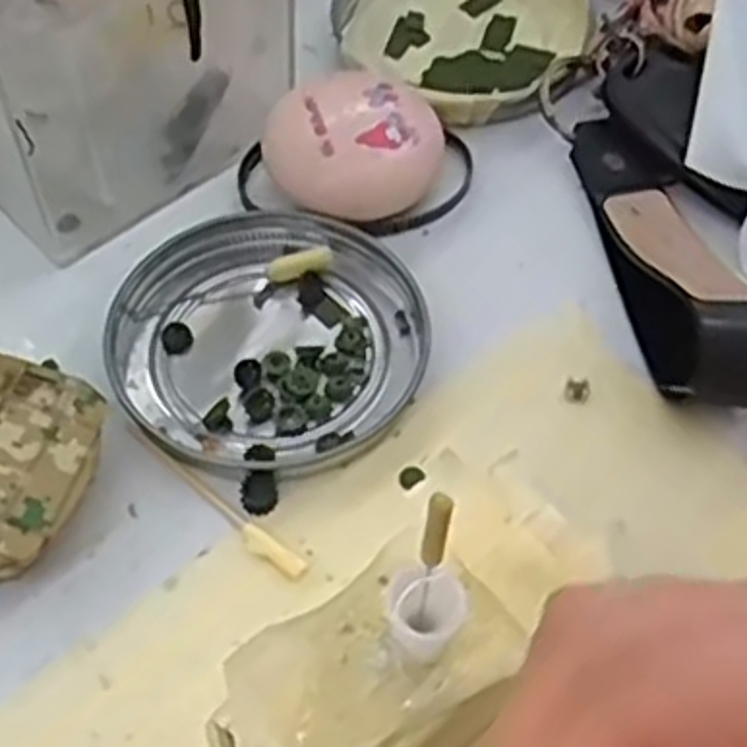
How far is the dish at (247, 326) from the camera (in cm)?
29.1
